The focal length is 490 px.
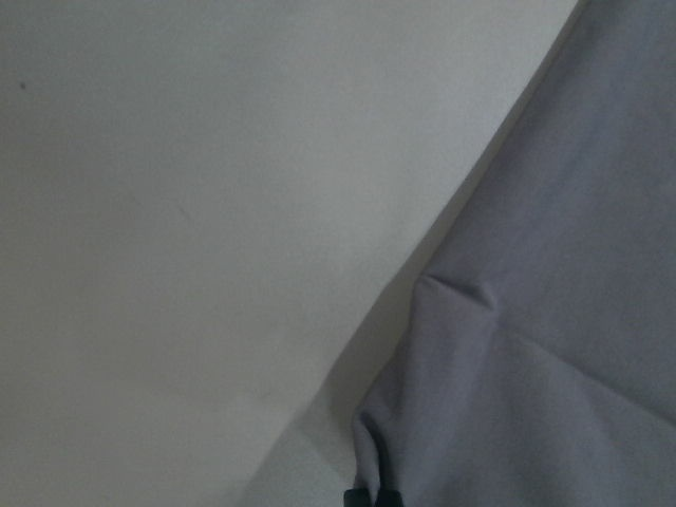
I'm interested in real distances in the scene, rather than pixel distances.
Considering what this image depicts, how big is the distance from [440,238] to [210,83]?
117mm

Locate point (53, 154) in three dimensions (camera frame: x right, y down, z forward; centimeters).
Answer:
(-11.5, -4.1, 19.7)

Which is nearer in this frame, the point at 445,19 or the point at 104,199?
the point at 104,199

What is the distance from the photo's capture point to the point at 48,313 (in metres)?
0.192

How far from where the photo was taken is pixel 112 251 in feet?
0.645

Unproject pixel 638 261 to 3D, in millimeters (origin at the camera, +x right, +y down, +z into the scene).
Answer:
(130, 2, 212)

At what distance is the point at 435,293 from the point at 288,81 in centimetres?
10.8

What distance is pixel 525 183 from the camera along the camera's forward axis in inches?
8.04

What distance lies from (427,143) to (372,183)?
0.030 m

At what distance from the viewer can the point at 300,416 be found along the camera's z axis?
0.652 feet

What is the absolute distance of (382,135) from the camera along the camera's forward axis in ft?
0.694

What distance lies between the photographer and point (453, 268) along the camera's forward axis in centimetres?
19.8

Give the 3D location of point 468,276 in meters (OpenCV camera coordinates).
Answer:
(0.053, 0.008, 0.199)

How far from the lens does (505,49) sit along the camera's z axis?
0.220m

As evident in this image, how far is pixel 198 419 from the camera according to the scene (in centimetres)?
19.5

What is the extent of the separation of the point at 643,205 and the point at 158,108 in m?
0.211

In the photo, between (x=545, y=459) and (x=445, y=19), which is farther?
(x=445, y=19)

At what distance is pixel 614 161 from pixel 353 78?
0.120 metres

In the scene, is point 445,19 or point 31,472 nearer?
point 31,472

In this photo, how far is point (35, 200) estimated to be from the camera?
195 mm

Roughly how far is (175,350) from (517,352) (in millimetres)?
138
